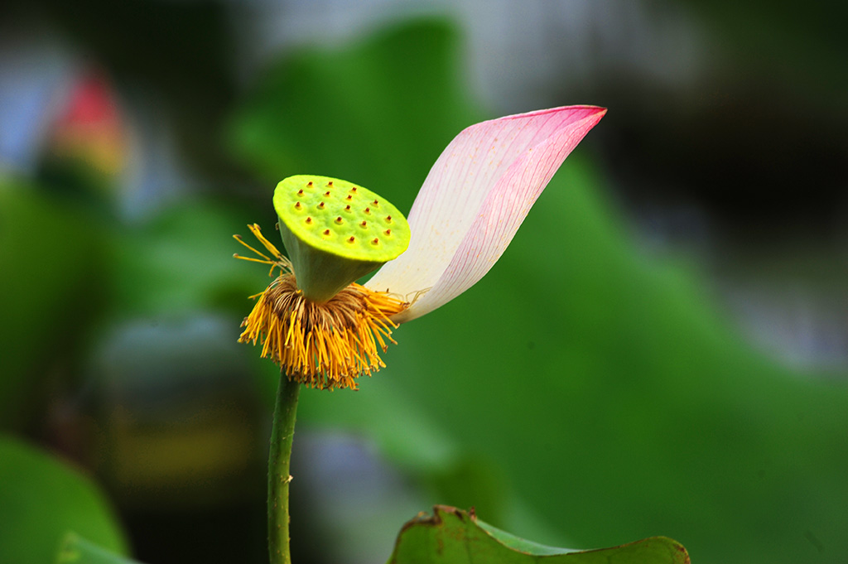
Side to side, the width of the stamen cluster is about 1.6 in.
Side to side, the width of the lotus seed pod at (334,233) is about 1.5 in.
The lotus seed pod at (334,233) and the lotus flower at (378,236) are 0.5 in apart.
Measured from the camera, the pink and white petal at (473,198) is 14.0 in away.
